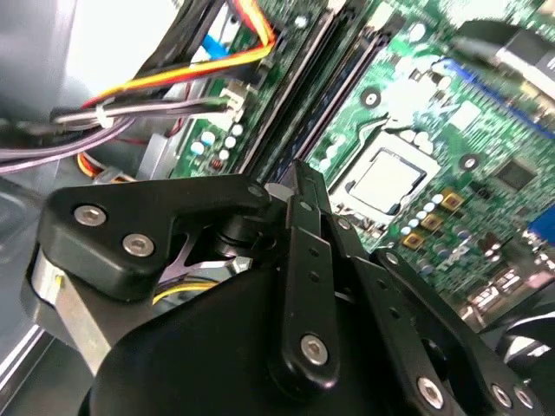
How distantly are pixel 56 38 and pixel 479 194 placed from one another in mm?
275

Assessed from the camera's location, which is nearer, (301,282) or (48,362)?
(301,282)

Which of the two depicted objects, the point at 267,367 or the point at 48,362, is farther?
the point at 48,362

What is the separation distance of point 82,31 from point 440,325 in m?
0.233

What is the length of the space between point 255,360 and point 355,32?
0.160 meters

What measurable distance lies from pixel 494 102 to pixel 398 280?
138 millimetres

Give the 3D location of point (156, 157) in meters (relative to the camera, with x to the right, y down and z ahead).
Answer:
(-0.078, -0.031, 0.224)

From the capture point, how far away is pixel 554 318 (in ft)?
0.615

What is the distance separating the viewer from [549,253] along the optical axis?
0.719ft

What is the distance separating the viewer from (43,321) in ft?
0.271

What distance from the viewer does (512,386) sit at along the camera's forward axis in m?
0.085

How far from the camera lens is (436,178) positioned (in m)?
0.215

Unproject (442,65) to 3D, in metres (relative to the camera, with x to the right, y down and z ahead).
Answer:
(0.088, -0.074, 0.179)

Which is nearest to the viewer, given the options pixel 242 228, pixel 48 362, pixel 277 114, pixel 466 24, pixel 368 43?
pixel 242 228

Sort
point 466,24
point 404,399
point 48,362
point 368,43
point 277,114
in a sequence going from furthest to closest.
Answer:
point 48,362, point 277,114, point 368,43, point 466,24, point 404,399

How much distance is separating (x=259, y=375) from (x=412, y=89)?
0.175 meters

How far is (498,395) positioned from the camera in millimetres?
79

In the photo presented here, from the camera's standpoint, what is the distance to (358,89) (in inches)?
7.46

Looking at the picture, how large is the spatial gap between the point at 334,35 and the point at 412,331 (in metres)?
0.144

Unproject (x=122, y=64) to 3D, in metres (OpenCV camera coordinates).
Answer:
(-0.093, -0.085, 0.206)

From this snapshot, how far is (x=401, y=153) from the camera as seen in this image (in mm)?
203

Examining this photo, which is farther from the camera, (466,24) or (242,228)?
(466,24)

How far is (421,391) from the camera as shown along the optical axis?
65mm
